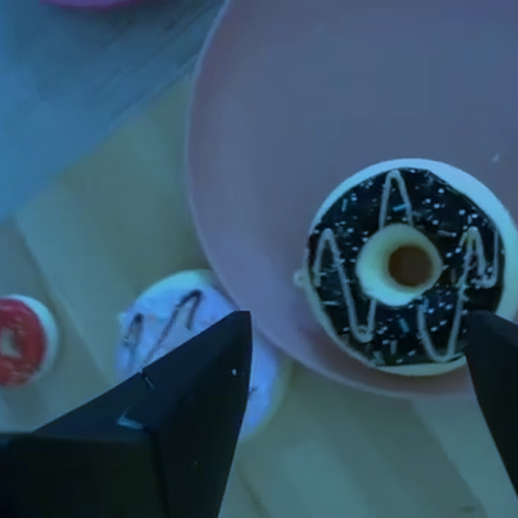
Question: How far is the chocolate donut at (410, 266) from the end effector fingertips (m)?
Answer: 0.077

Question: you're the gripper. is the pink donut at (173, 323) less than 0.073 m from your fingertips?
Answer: No.

